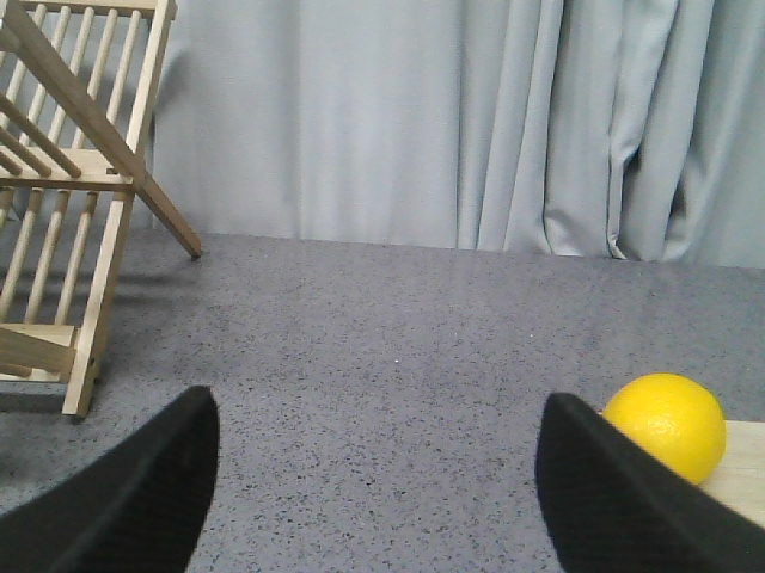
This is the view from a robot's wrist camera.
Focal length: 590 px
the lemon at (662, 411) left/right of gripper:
right
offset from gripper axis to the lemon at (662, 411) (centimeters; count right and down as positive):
(16.6, 13.1)
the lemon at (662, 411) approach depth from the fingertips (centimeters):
19.5
